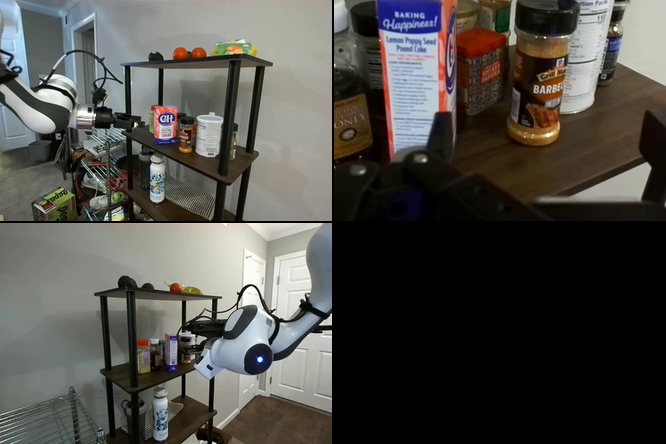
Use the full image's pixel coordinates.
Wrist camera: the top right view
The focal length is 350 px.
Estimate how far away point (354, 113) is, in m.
0.273
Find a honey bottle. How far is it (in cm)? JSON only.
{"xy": [335, 108], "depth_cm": 26.2}
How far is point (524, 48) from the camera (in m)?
0.305
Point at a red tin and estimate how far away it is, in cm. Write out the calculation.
Position in the image: (482, 70)
Edges: (482, 27), (482, 111)
Size in pixels = 111 - 27 = 84 px
Real size ≈ 9.4 cm
Distance from the camera = focal length · real size / size in pixels = 350 · 9.4 / 84 = 39.2 cm
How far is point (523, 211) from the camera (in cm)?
8.2
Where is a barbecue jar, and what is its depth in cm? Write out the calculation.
Position in the image: (541, 75)
Edges: (514, 65), (565, 74)
Size in pixels = √((565 - 514)² + (74 - 65)²) = 52 px
Real size ≈ 4.7 cm
Distance from the camera = focal length · real size / size in pixels = 350 · 4.7 / 52 = 31.6 cm
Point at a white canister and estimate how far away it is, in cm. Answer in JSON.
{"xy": [586, 42], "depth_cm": 35.7}
